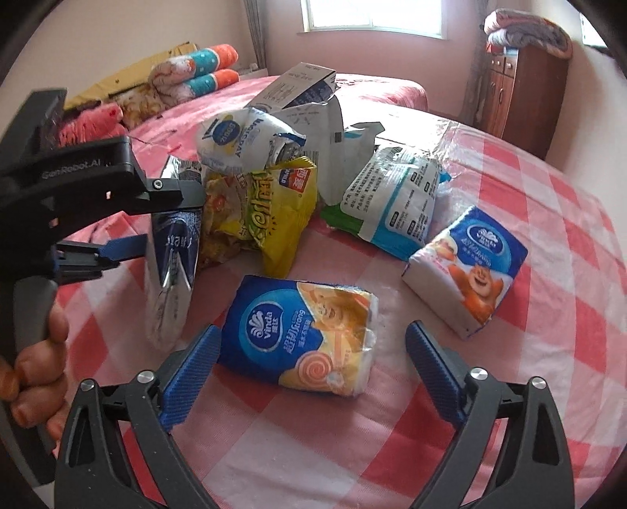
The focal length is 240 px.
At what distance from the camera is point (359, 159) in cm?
17.1

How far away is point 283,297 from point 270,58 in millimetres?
3065

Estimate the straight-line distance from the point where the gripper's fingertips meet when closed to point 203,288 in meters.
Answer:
0.077

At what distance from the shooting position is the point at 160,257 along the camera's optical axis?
0.107m

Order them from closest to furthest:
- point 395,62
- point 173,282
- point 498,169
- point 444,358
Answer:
point 444,358 → point 173,282 → point 498,169 → point 395,62

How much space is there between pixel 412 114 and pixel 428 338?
340 millimetres

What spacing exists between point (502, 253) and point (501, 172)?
0.532 ft

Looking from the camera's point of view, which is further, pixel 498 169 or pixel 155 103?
pixel 155 103

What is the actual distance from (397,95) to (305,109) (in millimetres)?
869

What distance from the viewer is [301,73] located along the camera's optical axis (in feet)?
0.677

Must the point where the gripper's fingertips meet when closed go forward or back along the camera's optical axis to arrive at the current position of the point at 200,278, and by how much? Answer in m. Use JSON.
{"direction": "forward", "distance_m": 0.020}

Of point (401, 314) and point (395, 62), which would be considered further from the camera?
point (395, 62)

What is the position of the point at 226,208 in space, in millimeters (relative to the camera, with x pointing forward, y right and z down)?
(140, -55, -31)

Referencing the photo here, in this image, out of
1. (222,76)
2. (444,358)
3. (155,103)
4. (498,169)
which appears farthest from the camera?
(222,76)

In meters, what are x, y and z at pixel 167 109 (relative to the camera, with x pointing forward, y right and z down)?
(1.253, -1.076, -1.089)

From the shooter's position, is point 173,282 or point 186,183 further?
point 186,183

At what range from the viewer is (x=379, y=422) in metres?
0.089

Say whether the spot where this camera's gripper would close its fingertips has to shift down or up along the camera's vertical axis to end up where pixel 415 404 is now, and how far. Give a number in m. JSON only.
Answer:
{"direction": "down", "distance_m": 0.031}

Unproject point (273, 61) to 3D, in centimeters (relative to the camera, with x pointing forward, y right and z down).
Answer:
(206.0, -48.9, -228.3)

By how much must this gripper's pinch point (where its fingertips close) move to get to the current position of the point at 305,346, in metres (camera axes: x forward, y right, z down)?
(-0.025, -0.006, 0.003)

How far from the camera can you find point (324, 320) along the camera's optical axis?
0.369ft

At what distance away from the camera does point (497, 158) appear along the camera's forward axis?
0.709 feet

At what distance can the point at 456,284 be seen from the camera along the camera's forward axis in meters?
0.102

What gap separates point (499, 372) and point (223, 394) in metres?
0.146

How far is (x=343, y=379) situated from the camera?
9.6cm

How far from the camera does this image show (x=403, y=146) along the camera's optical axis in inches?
9.09
